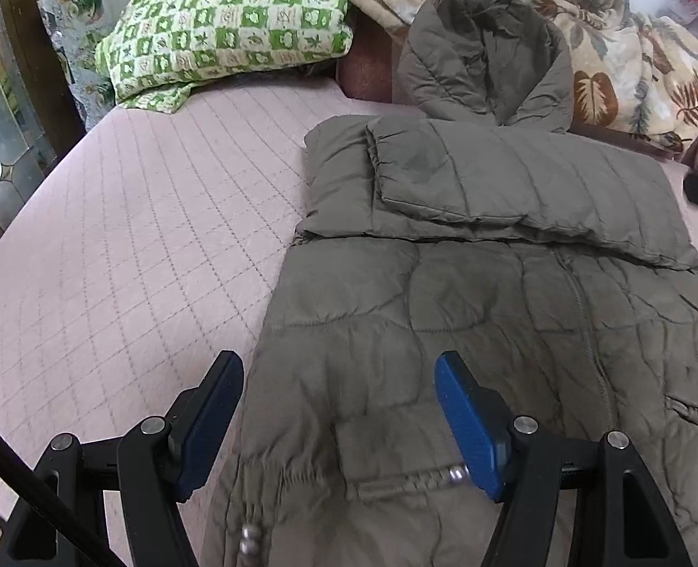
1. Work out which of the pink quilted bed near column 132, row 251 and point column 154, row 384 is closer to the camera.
point column 154, row 384
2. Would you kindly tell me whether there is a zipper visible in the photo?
Yes, there is a zipper visible on the grey garment.
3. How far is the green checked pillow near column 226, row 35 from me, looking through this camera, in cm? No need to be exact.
41
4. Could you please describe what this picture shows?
A grey padded jacket lies partly folded on a pink quilted surface, with a green and white checked pillow and leaf-patterned fabric behind it and two black and blue gripper jaws in the foreground.
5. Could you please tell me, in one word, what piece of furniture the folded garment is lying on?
Bed
